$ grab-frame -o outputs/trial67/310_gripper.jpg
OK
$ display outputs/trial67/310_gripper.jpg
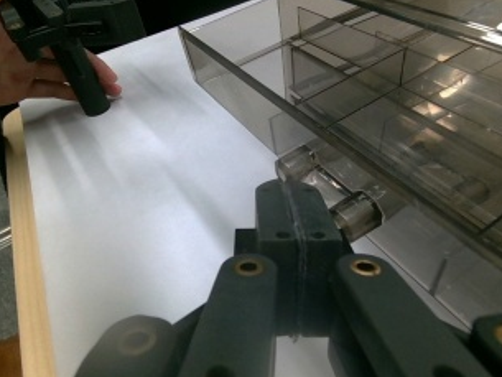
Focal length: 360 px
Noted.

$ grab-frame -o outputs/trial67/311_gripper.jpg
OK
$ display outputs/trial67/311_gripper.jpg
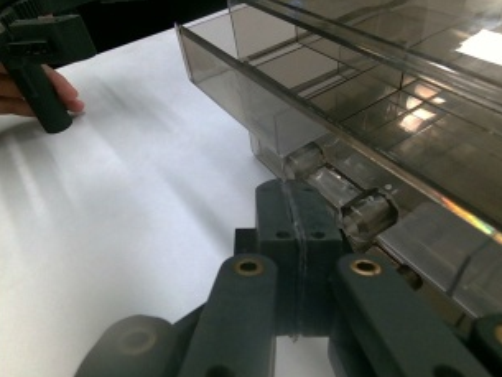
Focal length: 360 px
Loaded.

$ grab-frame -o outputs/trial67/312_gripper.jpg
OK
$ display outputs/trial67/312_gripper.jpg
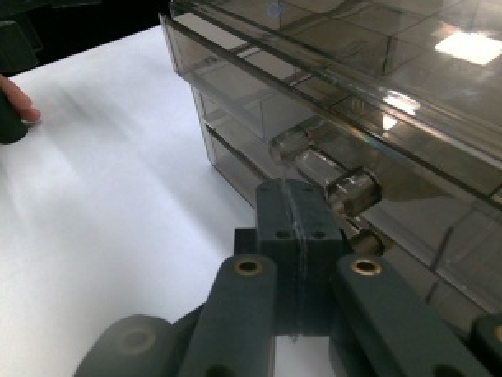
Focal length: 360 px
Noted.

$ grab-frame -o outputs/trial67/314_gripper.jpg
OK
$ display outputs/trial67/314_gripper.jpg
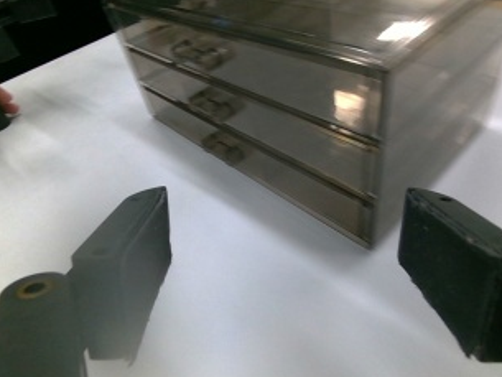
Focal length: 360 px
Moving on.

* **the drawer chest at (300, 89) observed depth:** 0.158 metres
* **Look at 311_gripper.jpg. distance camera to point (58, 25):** 0.187 metres
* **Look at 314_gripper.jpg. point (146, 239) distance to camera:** 0.081 metres
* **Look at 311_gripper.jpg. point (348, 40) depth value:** 0.102 metres
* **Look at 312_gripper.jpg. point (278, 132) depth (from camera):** 0.120 metres
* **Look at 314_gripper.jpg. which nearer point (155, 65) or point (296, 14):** Point (296, 14)
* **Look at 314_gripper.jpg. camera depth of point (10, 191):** 0.292 metres
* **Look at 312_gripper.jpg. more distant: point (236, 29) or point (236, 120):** Point (236, 120)
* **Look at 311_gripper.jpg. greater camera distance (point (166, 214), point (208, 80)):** Point (166, 214)
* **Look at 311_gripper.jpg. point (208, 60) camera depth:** 0.154 metres
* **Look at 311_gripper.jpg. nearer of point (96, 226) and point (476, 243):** Point (476, 243)
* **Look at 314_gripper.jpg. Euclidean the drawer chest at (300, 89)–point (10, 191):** 0.260 metres
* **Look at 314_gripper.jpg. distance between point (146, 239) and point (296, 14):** 0.139 metres
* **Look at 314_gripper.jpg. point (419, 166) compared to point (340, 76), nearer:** Point (340, 76)
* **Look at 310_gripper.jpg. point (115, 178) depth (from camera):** 0.253 metres
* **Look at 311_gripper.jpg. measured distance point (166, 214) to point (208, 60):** 0.103 metres
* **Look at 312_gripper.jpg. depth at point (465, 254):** 0.069 metres
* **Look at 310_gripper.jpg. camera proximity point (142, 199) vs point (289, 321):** Point (289, 321)
